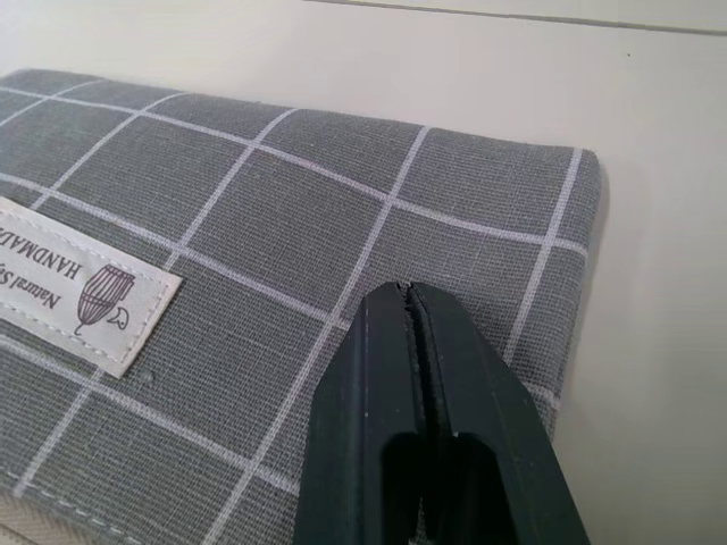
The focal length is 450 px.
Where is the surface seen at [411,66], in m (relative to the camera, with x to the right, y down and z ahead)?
(0.018, -0.070, 0.153)

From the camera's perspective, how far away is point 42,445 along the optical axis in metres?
0.088

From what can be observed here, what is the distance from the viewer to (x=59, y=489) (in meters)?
0.085

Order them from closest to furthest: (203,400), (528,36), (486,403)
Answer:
(486,403)
(203,400)
(528,36)

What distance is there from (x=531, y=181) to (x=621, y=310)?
3.8cm

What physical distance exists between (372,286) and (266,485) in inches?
1.83

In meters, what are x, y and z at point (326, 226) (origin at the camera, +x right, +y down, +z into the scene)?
(-0.008, -0.011, 0.110)

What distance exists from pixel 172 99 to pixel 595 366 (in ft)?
0.464

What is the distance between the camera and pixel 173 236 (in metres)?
0.110

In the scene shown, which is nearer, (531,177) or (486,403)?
(486,403)

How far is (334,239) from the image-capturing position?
10.9cm

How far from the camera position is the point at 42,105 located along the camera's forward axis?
0.473 ft

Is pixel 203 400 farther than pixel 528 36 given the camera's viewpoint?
No

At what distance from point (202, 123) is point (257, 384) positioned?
0.080 m

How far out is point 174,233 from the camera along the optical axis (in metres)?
0.110

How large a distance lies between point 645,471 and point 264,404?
0.075 m

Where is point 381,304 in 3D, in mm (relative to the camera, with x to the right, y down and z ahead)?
(4, 6, 86)

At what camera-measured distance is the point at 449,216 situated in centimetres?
10.9

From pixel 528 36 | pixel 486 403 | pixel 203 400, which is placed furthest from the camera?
pixel 528 36

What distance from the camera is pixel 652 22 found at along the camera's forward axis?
147mm

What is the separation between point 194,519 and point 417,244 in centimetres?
7.2

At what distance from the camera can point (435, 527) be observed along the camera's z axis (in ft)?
0.209
